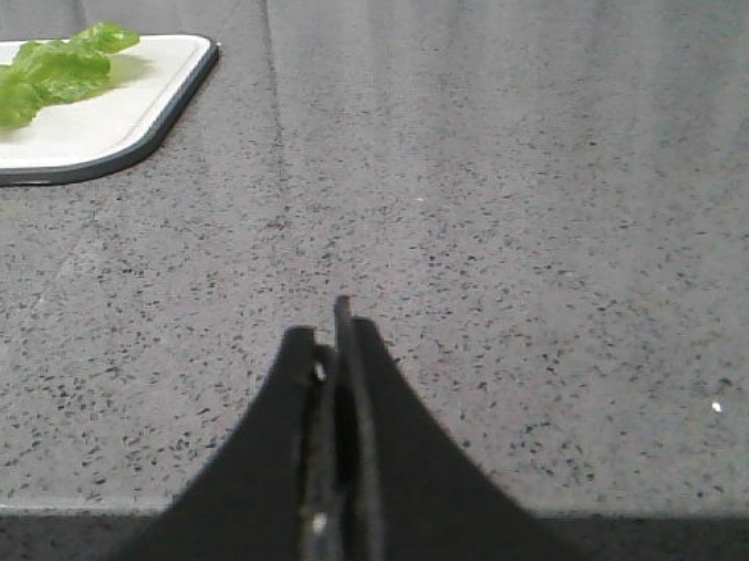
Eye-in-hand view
To center on the lettuce, the arm must translate left.
Counting only the direction the gripper points, the lettuce is ahead of the jaw tips by 37.3 centimetres.
